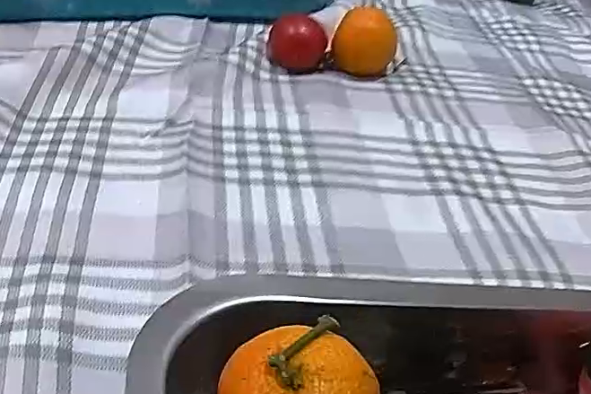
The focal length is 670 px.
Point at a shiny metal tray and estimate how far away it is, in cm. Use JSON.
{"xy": [152, 347], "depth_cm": 19.8}
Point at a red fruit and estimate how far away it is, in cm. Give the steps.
Position in the image: (298, 44)
Edge pixels: (267, 43), (328, 43)
Size in pixels = 328 - 267 = 61 px
True size ≈ 3.5 cm
Distance = focal length × true size / size in pixels = 670 × 3.5 / 61 = 38.4 cm
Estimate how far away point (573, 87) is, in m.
0.422
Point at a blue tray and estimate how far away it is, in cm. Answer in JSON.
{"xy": [108, 3], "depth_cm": 39.2}
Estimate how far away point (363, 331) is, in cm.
22.2
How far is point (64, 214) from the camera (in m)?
0.253
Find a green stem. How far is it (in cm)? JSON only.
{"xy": [305, 344], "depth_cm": 15.0}
